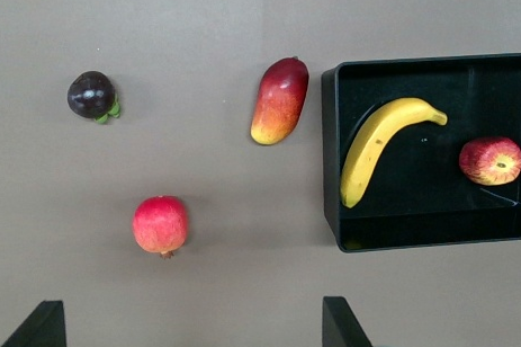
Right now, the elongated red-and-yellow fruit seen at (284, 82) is 437 millimetres from the gripper tips.
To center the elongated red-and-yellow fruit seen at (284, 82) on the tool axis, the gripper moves 88 millimetres to the right and 105 millimetres up.
